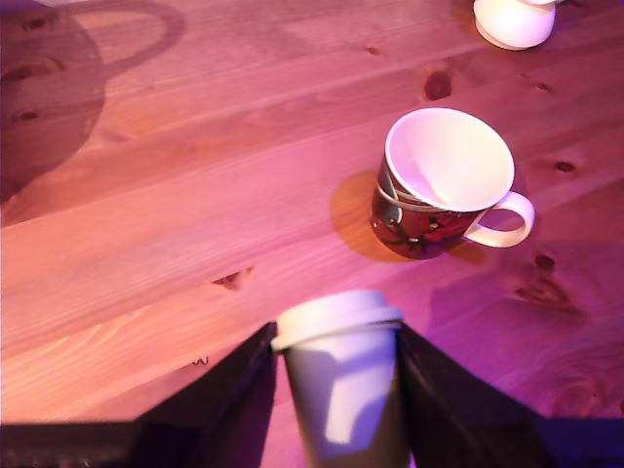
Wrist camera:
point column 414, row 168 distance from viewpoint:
13.4 inches.
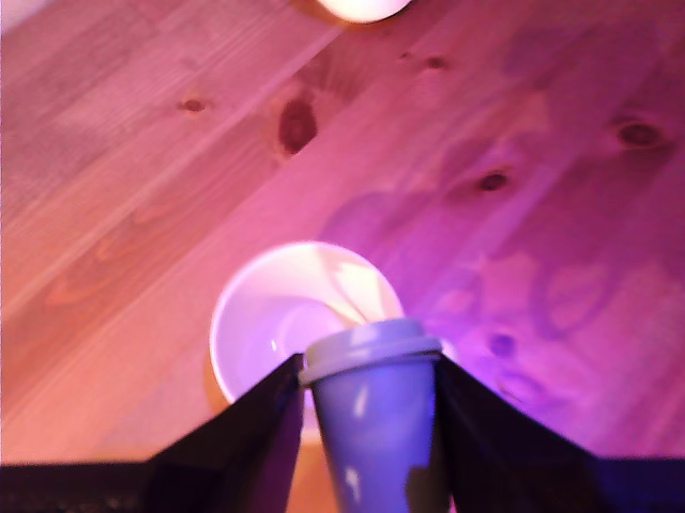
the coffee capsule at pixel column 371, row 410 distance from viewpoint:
3.8 inches.
